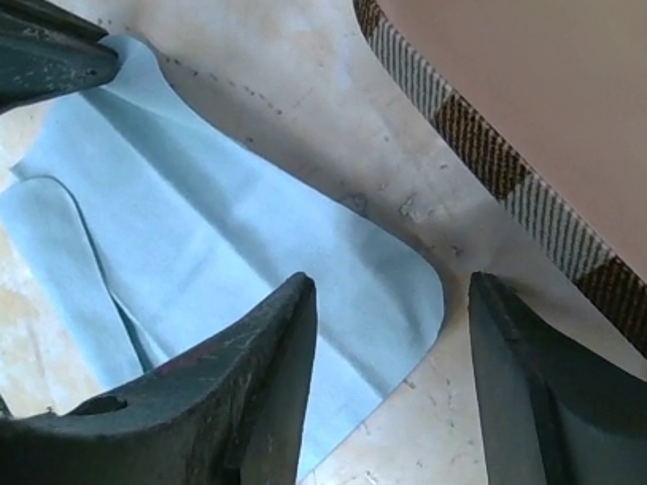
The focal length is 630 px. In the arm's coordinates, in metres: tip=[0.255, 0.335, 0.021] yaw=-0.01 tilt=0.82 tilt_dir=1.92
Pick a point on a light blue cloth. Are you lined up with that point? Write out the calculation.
Light blue cloth: at (154, 229)
Spot straight below the gripper: (410, 277)
Offset right in the image ≈ -0.082 m
Offset up in the image ≈ 0.006 m
Image right, in the arm's axes = (cos(yaw), sin(yaw)) = (cos(-0.01), sin(-0.01)) = (1.000, -0.010)
Image up, in the arm's axes = (-sin(yaw), cos(yaw)) = (0.010, 1.000)
Move = offset right × image right + offset up × image up = -0.082 × (1.000, -0.010) + 0.006 × (0.010, 1.000) = (-0.082, 0.007) m
New position = tip + move = (0.255, 0.335) + (-0.082, 0.007) = (0.173, 0.342) m
Length of the move = √((-0.082)² + 0.007²) = 0.082 m
Lined up (within 0.02 m)? 0.082 ≥ 0.02, so no
